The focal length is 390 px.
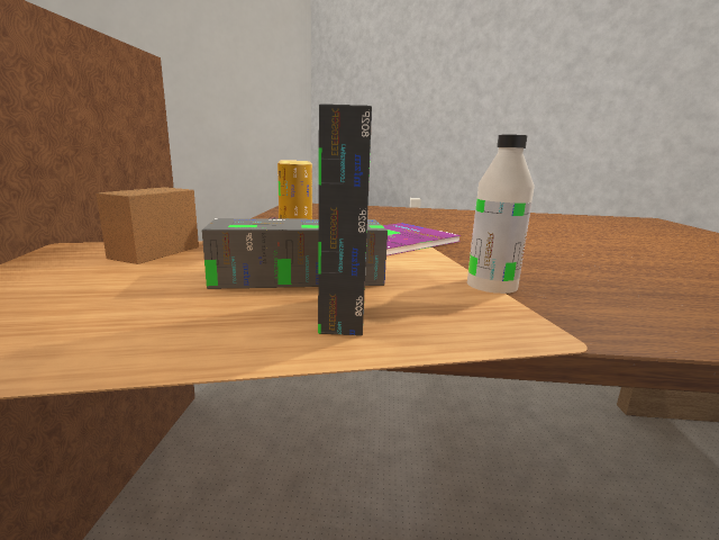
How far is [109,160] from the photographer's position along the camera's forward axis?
922 millimetres

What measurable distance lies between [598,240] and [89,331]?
2.764 feet

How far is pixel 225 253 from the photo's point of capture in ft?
1.377

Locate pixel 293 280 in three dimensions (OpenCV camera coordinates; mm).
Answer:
(-74, 12, 441)

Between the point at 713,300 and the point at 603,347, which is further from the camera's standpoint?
the point at 713,300

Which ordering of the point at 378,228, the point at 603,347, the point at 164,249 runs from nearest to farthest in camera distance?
1. the point at 603,347
2. the point at 378,228
3. the point at 164,249

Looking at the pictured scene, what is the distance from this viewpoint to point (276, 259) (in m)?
0.430

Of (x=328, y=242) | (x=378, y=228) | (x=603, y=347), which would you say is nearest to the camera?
(x=328, y=242)

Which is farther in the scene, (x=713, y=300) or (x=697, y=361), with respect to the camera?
(x=713, y=300)

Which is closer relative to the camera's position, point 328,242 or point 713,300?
point 328,242

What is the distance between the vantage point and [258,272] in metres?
0.432

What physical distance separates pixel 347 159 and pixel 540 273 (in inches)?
14.41

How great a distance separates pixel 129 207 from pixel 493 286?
454 mm

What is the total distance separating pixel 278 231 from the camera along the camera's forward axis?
42.2 cm

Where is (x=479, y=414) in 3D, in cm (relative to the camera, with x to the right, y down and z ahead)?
(42.7, 51.5, 138.7)

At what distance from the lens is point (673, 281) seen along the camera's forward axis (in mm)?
520

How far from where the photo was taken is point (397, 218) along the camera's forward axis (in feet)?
3.113

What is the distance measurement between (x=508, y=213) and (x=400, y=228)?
1.112 ft

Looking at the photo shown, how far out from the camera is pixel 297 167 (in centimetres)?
57.9

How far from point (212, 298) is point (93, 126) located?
0.730m

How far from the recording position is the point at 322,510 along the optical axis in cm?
99.6

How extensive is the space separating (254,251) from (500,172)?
0.919 ft

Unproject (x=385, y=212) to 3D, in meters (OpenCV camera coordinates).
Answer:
(0.071, -0.157, 1.052)
